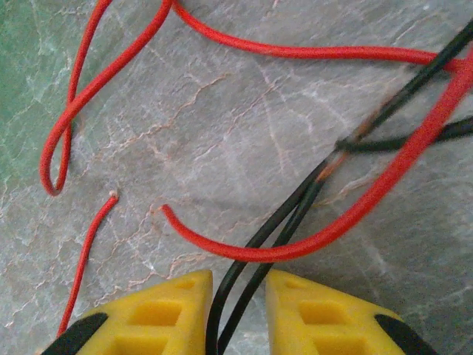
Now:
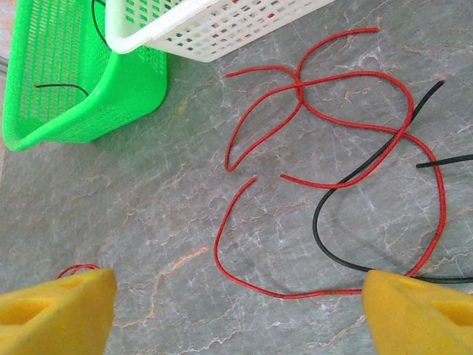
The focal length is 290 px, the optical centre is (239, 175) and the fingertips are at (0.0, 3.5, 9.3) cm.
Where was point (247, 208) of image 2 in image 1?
[120, 262]
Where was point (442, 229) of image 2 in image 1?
out of view
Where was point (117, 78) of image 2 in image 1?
out of view
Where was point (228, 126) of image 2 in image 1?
[59, 95]
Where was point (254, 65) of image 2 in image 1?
out of view
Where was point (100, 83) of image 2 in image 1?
out of view
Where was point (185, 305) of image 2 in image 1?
out of view
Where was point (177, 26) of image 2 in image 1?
out of view
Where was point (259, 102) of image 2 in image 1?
[98, 25]
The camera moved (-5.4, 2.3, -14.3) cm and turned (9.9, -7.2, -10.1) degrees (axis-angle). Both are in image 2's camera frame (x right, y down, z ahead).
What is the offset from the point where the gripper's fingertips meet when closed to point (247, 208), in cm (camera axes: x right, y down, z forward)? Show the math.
Match in image 1: (120, 262)
Lens distortion: small
Corrected for the turn = (120, 262) rotated by (-9.9, 7.2, 10.1) degrees = (137, 294)
Disparity in x = 137 - 247 = -110 px
Pixels from centre = 137 - 239 = -102 px
Depth = (focal length * move right - pixels from centre * move ahead) / disparity = (290 * (-5.4) - (-102) * (-14.3)) / (-110) = (-1566 - 1458.6) / (-110) = -3024.6 / (-110) = 27.5 cm
Right of the camera = (x - centre x) * depth / focal length = (247 - 239) * 27.5 / 290 = 0.8 cm
Down from the camera = (y - centre y) * depth / focal length = (208 - 175) * 27.5 / 290 = 3.1 cm
From the fingertips = (right, down, depth) - fingertips = (0.8, 3.1, 27.5) - (0.0, 3.5, 9.3) = (0.8, -0.4, 18.2) cm
If I closed now, would that point be between the fingertips? no
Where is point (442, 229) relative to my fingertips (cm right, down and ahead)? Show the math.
Match in image 1: out of view, so can't triangulate
Depth ~ 18.2 cm
Right of the camera ~ 12.9 cm
Down from the camera ~ 3.5 cm
From the fingertips = (right, down, depth) - fingertips = (12.9, 3.5, 18.2) - (0.0, 3.5, 9.3) = (12.9, 0.0, 8.9) cm
If I closed now, would that point be between the fingertips? no
